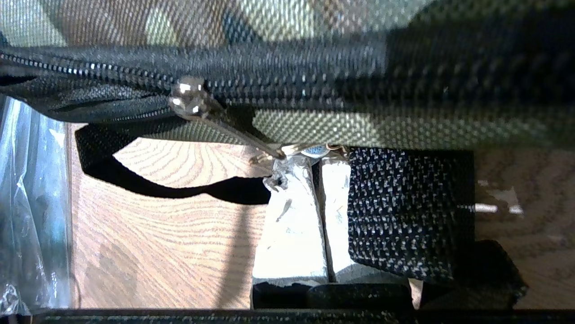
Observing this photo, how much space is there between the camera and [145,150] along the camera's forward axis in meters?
0.34

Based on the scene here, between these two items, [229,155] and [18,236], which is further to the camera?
[18,236]

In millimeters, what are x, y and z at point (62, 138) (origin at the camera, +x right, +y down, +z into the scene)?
(-332, -40, 421)

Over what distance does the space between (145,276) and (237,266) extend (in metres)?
0.15

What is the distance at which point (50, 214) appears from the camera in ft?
1.40

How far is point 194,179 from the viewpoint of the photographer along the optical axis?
0.30 metres

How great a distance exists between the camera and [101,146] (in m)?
0.12

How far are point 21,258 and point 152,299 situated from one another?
0.812ft

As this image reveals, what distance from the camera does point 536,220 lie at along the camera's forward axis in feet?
0.51

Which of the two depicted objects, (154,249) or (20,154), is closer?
(154,249)

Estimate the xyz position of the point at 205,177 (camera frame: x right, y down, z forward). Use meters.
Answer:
(-0.083, 0.012, 0.290)

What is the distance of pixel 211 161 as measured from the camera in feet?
0.93

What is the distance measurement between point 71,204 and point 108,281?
0.13m

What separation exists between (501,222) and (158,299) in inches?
13.87

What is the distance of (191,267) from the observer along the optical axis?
0.31 m

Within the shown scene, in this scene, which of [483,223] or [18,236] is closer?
[483,223]

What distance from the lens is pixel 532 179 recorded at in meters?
0.15

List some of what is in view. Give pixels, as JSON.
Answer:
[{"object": "slider", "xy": [186, 96]}]
